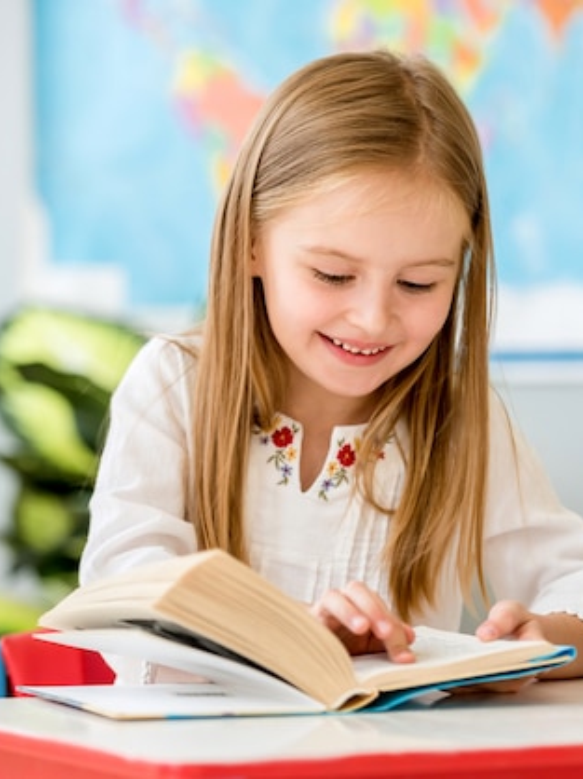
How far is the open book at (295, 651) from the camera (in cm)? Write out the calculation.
Edges: (44, 641), (550, 644)
Real size: about 28.0 cm
Size in pixels = sqrt((550 - 44)^2 + (644 - 641)^2) = 506 px
Focal length: about 2740 px
Depth = focal length * real size / size in pixels = 2740 * 28.0 / 506 = 151.6 cm
